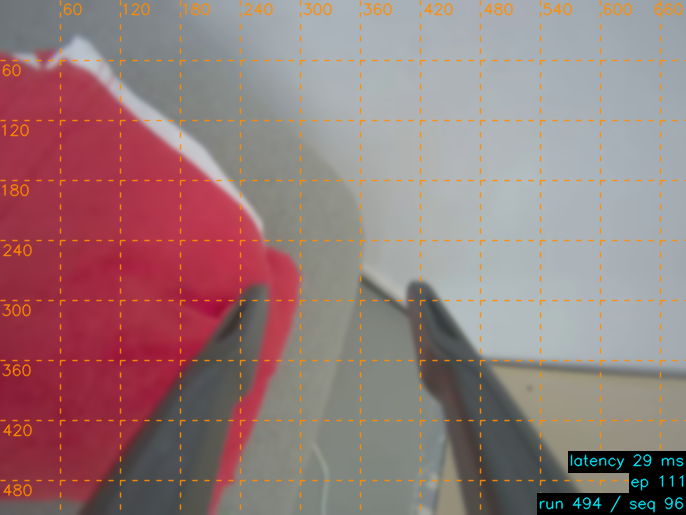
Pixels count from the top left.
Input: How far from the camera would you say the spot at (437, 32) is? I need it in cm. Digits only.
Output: 32.3
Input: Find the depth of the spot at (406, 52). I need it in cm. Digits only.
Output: 34.5
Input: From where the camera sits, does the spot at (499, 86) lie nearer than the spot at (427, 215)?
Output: Yes.
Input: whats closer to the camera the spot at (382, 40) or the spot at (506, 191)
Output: spot at (382, 40)
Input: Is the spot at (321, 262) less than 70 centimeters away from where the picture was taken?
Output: Yes.
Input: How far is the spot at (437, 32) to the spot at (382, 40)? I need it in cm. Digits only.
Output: 5.1
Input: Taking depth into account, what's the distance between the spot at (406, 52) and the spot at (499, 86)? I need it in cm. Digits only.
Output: 9.5
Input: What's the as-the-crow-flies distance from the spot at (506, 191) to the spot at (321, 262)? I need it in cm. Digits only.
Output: 26.4
